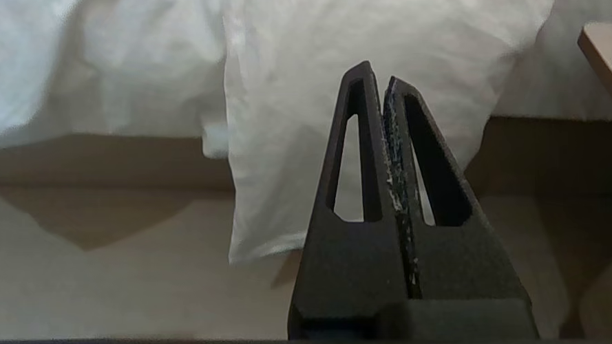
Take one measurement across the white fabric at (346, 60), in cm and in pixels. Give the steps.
True size ≈ 28.2 cm
Opposite edges: (226, 60), (513, 60)
Apparent size = 513 - 226 = 287 px
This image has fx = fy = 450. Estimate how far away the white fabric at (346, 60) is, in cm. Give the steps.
Distance = focal length × true size / apparent size = 450 × 28.2 / 287 = 44.2 cm
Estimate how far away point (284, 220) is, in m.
0.518
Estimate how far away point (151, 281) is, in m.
0.742
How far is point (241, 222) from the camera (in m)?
0.497
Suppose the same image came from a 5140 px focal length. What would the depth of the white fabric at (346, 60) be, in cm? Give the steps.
Distance = focal length × true size / apparent size = 5140 × 28.2 / 287 = 505.0 cm
